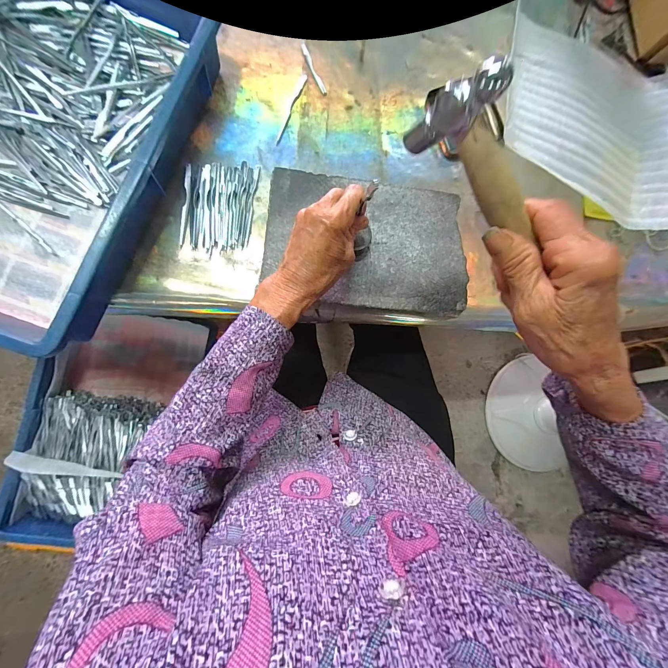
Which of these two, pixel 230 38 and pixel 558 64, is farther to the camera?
pixel 558 64

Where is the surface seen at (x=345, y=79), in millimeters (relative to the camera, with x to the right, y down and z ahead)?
(17, -367, 434)

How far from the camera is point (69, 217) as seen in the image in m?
0.362

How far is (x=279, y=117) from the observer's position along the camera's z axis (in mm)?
417

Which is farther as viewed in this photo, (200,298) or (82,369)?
(82,369)

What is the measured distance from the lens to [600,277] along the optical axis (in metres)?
0.156

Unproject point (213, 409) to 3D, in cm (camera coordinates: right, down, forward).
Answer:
(-9.9, 6.2, 24.6)

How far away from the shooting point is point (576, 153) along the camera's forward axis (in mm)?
443

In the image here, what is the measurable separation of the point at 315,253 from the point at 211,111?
1.012 feet

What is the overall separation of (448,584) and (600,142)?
2.082 ft

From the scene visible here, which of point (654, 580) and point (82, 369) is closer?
point (654, 580)

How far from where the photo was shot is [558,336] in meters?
0.174

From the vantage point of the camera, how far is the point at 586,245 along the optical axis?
0.520 ft

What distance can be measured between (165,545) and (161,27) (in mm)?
581

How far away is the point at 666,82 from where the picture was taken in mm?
527

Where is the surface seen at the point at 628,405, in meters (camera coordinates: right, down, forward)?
(0.185, 0.045, 0.190)

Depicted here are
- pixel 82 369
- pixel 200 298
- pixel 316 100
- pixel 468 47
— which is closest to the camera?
pixel 200 298

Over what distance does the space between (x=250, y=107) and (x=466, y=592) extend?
0.551 m

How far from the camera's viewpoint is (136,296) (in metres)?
0.376

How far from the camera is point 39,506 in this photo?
0.552m

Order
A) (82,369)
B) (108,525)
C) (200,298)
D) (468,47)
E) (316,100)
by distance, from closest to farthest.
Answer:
(108,525) < (200,298) < (316,100) < (468,47) < (82,369)

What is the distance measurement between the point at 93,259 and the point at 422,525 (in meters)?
0.376

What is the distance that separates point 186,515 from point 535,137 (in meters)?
0.598
